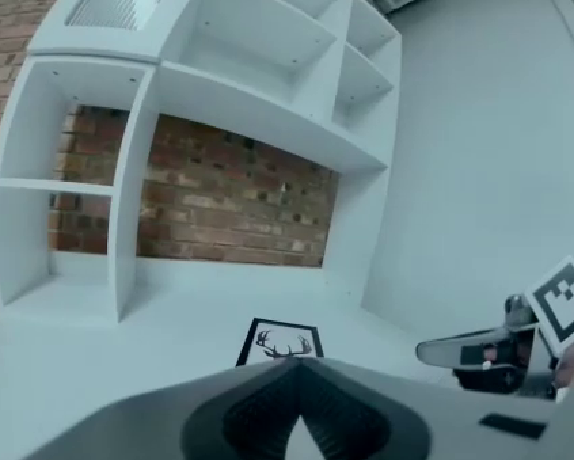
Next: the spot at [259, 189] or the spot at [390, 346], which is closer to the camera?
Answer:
the spot at [390, 346]
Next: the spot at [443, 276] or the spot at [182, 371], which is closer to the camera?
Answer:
the spot at [182, 371]
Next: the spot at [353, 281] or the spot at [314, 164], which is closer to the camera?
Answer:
the spot at [353, 281]
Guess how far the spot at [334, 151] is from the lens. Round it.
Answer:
about 0.64m
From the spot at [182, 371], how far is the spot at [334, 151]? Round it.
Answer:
about 0.69m
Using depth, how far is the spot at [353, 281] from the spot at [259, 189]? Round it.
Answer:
about 0.49m
